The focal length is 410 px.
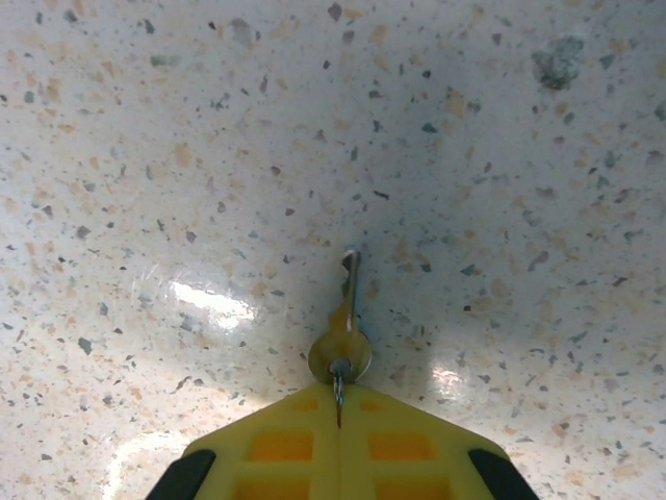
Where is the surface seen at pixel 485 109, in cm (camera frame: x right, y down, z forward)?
(2.8, -2.6, 7.4)

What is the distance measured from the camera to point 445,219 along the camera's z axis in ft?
0.267

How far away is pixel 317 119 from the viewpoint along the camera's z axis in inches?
3.03

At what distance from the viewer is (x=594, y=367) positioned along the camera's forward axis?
0.293ft

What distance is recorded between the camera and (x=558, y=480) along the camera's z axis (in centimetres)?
10.0

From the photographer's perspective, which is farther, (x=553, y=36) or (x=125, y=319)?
(x=125, y=319)

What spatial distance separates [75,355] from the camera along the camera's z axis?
0.324 feet

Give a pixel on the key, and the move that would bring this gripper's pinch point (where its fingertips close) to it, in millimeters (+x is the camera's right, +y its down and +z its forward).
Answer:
(347, 319), offset (1, -21, -5)

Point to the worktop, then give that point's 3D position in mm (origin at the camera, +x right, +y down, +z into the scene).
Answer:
(156,125), at (-35, -25, 80)

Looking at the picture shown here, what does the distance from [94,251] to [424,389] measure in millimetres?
81

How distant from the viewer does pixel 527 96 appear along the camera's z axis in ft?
0.240

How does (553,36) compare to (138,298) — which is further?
(138,298)

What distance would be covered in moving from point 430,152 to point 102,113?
6.5 cm

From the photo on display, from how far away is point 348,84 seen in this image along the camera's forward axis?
0.075 m

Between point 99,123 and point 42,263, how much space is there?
0.118 feet

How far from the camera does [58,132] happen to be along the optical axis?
0.081 meters

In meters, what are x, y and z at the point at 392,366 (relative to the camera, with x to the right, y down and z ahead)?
(0.013, 0.026, 0.093)

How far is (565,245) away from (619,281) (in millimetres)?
14
